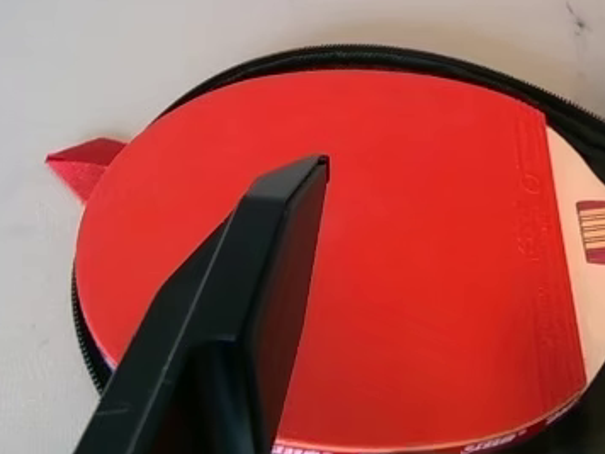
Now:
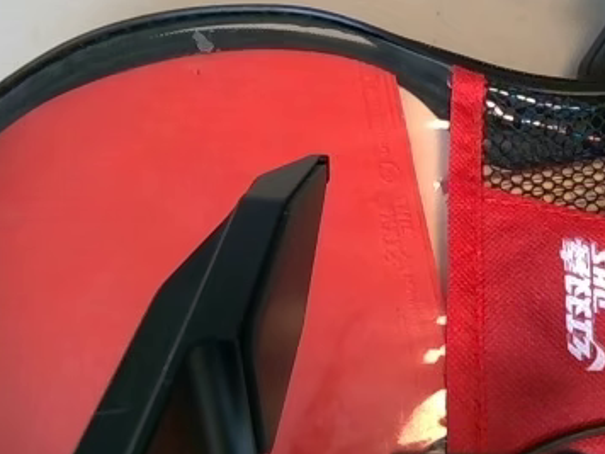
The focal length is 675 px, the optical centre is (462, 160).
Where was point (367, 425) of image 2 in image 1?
[490, 396]
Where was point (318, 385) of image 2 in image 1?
[449, 353]
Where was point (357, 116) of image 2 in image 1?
[505, 137]
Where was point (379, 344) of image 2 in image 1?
[507, 328]
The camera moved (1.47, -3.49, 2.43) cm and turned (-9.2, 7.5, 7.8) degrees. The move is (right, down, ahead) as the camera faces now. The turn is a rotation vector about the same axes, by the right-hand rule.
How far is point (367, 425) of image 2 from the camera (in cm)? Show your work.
Same point in image 1: (490, 396)
Lens distortion: small
Corrected for the turn = (490, 396) rotated by (9.2, -7.5, -7.8) degrees = (426, 280)
Shift in y = 280 - 425 = -145 px
Pixels from centre = 280 - 160 = 120 px
Depth = (focal length * move down - pixels from centre * move ahead) / shift = (675 * (-3.49) - 120 * 2.43) / (-145) = (-2355.75 - 291.6) / (-145) = -2647.35 / (-145) = 18.3 cm
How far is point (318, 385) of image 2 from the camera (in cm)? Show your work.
Same point in image 1: (449, 353)
Lens distortion: small
Corrected for the turn = (449, 353) rotated by (9.2, -7.5, -7.8) degrees = (380, 247)
Shift in y = 247 - 385 = -138 px
Pixels from centre = 247 - 160 = 87 px
Depth = (focal length * move down - pixels from centre * move ahead) / shift = (675 * (-3.49) - 87 * 2.43) / (-138) = (-2355.75 - 211.41) / (-138) = -2567.16 / (-138) = 18.6 cm
